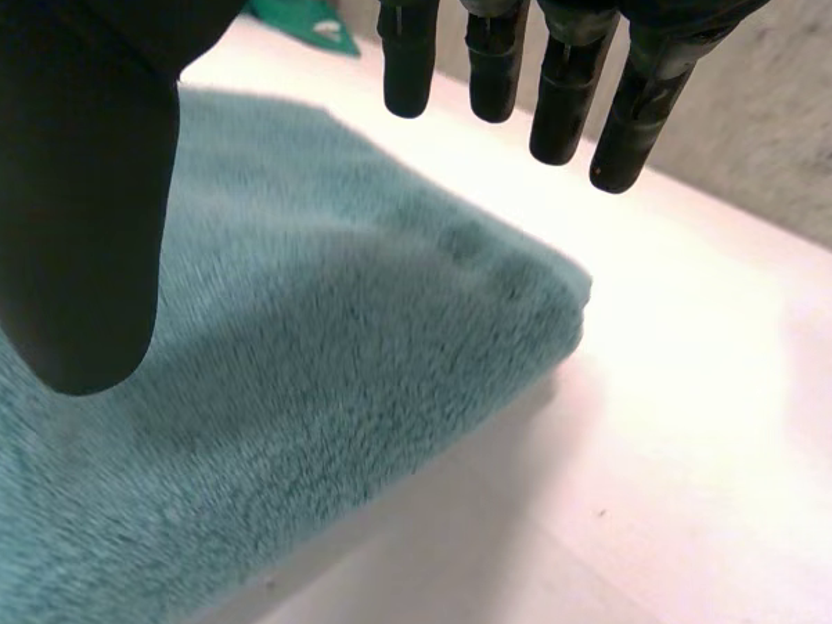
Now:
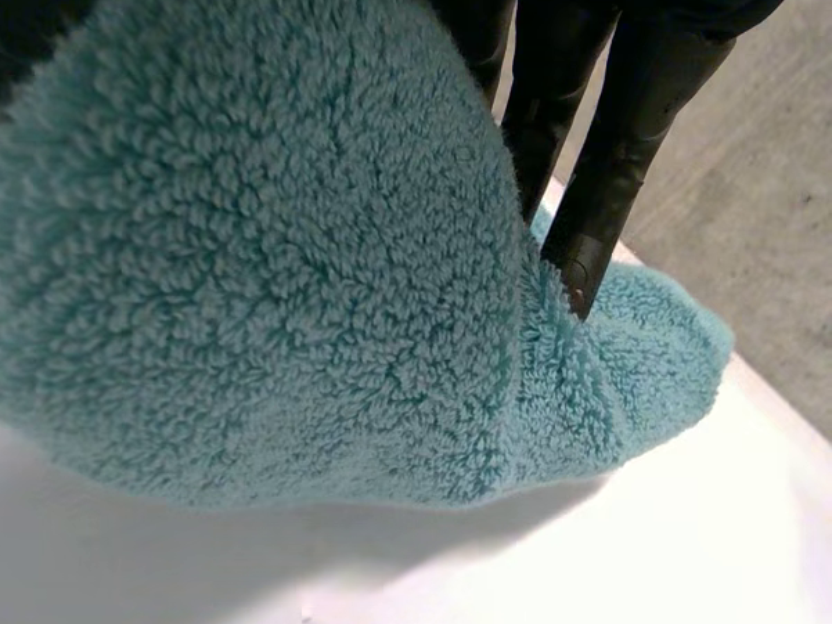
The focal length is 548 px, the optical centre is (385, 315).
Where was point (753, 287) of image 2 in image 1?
[736, 140]
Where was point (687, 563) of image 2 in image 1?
[650, 441]
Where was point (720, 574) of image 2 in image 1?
[689, 440]
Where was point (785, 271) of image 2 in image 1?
[762, 113]
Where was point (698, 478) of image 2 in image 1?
[671, 357]
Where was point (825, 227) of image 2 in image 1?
[788, 55]
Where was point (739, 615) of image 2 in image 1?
[707, 469]
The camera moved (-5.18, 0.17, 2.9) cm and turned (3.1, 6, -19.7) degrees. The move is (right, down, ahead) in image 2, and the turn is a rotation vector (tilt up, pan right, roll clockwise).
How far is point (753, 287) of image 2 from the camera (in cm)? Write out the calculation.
In image 1: (736, 140)
Lens distortion: small
Without the rotation = (736, 140) rotated by (-3.1, -6, 19.7) degrees = (688, 291)
Shift in x = 688 - 753 = -65 px
Pixels from centre = 688 - 385 = 303 px
Depth = (focal length * move right - pixels from centre * move ahead) / shift = (548 * (-5.18) - 303 * 2.9) / (-65) = (-2838.64 - 878.7) / (-65) = -3717.34 / (-65) = 57.2 cm
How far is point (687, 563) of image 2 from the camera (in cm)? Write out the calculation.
In image 1: (650, 441)
Lens distortion: small
Without the rotation = (650, 441) rotated by (-3.1, -6, 19.7) degrees = (527, 538)
Shift in x = 527 - 687 = -160 px
Pixels from centre = 527 - 385 = 142 px
Depth = (focal length * move right - pixels from centre * move ahead) / shift = (548 * (-5.18) - 142 * 2.9) / (-160) = (-2838.64 - 411.8) / (-160) = -3250.44 / (-160) = 20.3 cm
